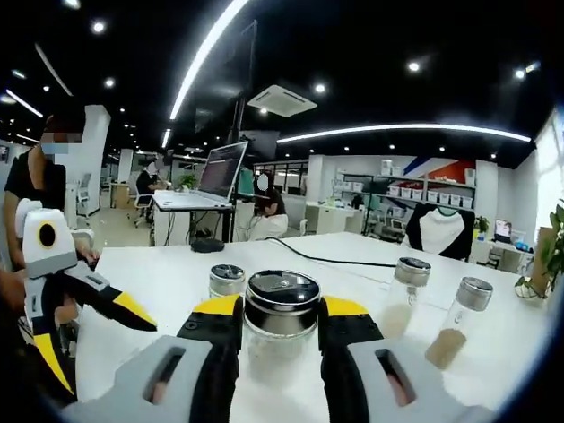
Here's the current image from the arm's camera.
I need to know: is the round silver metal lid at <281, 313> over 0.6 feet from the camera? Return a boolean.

false

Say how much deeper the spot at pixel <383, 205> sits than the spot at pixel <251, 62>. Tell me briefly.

That's about 13.1 feet.

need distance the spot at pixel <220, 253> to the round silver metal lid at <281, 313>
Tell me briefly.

Roughly 1.5 feet in a straight line.

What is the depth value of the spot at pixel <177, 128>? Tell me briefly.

About 15.8 feet.

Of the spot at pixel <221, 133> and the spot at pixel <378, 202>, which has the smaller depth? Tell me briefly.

Should be the spot at pixel <378, 202>.

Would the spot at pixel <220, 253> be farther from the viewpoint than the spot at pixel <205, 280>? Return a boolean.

true

